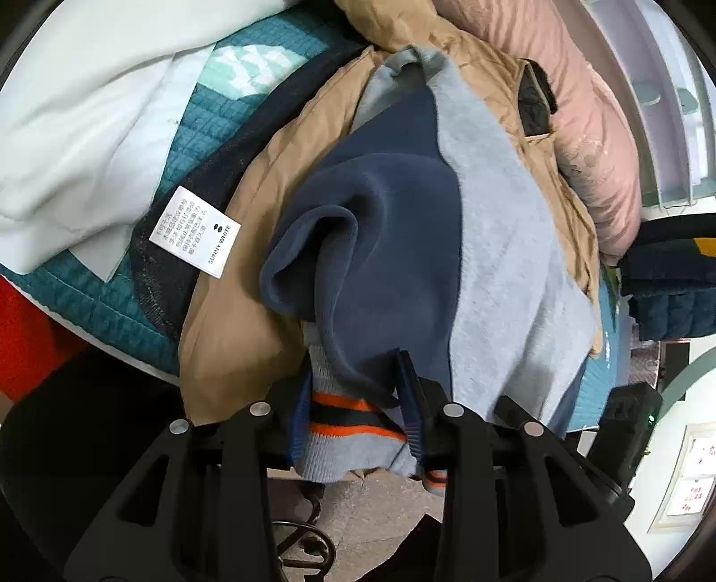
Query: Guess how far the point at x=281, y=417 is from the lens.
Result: Approximately 7.6 cm.
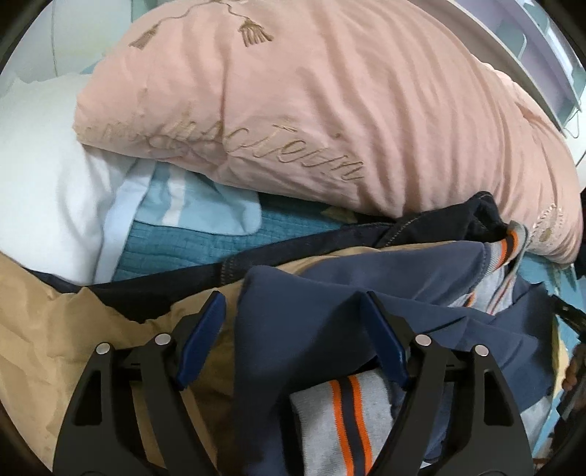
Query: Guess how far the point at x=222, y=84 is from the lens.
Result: Approximately 10.1 cm.
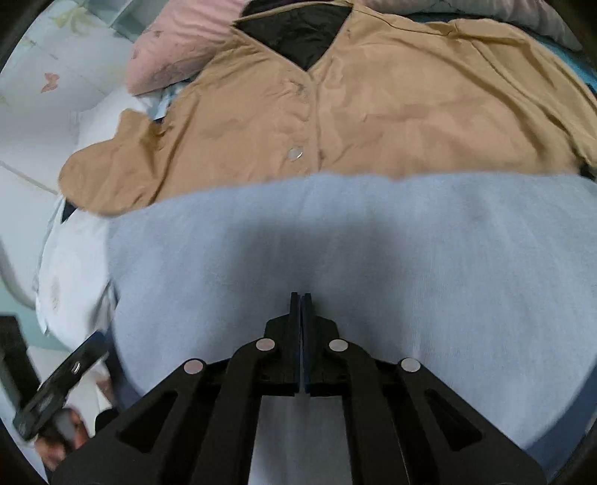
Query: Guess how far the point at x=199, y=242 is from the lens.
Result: Approximately 14.3 cm.
